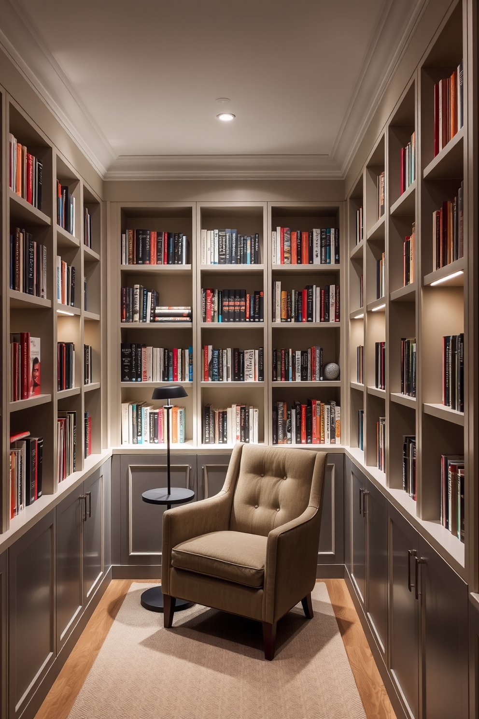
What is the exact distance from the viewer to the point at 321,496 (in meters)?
2.89

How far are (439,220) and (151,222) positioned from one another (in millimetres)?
2555

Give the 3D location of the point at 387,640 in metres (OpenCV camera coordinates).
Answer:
(0.65, 1.23, 2.28)

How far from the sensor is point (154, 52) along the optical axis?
7.32 ft

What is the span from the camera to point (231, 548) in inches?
107

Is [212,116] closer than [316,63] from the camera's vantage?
No

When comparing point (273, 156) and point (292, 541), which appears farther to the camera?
point (273, 156)

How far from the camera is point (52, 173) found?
2.50 metres

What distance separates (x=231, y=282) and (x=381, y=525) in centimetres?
210

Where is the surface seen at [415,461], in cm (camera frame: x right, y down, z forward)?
(69, 40, 203)

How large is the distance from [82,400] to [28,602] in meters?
1.19

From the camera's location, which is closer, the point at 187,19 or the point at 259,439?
the point at 187,19

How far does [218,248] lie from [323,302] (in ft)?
2.71

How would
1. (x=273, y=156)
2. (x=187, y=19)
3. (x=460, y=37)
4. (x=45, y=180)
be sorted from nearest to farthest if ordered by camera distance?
(x=460, y=37) → (x=187, y=19) → (x=45, y=180) → (x=273, y=156)

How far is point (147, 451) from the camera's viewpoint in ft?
11.5

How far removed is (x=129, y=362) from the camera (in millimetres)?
3637

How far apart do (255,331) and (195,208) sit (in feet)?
3.21

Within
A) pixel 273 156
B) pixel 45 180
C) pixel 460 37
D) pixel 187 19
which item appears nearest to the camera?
pixel 460 37

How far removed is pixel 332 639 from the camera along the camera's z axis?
2.76 m

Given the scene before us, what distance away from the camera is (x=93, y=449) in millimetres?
3383

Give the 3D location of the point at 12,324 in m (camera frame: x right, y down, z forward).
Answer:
(-1.10, -0.17, 2.52)

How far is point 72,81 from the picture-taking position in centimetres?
247

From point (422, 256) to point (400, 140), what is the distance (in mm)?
800
